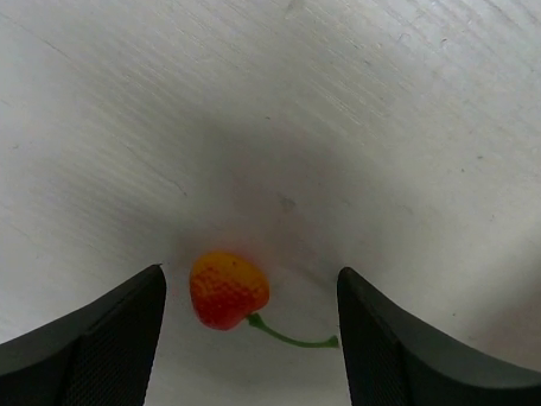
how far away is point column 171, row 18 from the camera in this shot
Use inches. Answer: 4.7 inches.
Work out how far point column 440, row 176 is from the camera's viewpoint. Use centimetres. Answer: 13.3 centimetres.
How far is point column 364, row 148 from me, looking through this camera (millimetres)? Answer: 131 millimetres.
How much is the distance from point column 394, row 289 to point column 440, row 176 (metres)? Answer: 0.040 metres.
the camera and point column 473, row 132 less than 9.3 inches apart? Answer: Yes.
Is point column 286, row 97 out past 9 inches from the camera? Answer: No.
